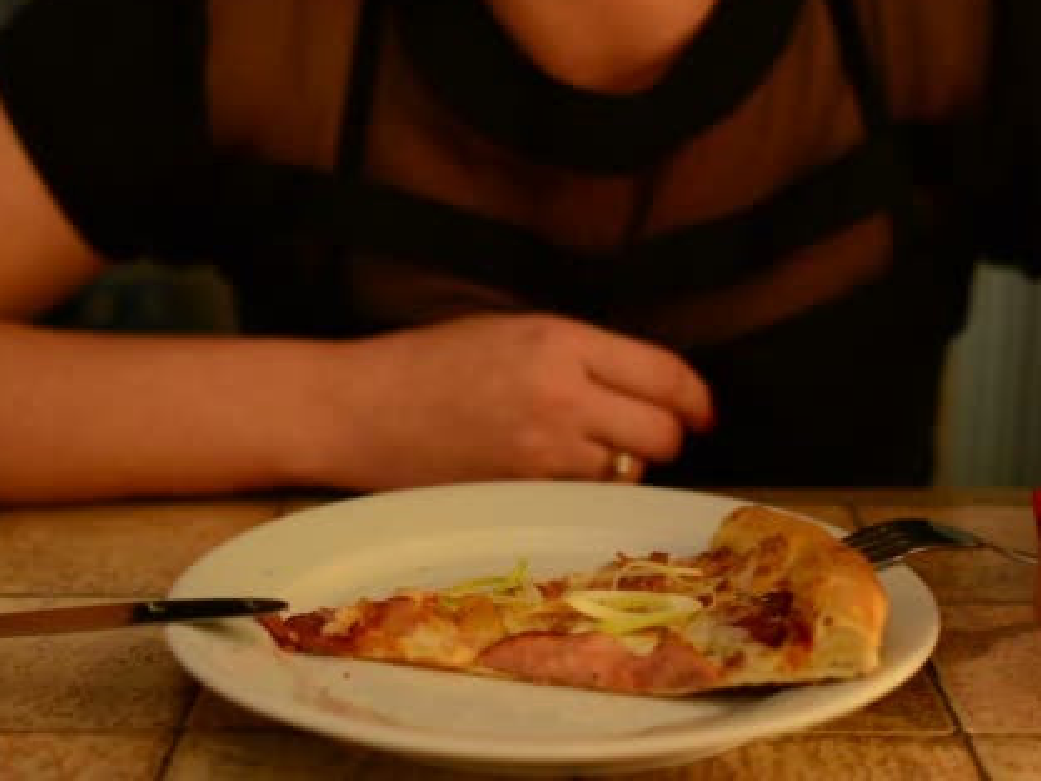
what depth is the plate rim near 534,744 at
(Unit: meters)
Depth: 0.724 meters.

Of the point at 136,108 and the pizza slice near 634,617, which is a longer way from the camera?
The point at 136,108 is the more distant one.

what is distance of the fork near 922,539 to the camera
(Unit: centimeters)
The camera is 89.0 centimeters from the fork near 922,539.

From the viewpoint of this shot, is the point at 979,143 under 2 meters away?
Yes.

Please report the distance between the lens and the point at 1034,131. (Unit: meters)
Approximately 1.152 meters.

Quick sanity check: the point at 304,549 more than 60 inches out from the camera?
No.

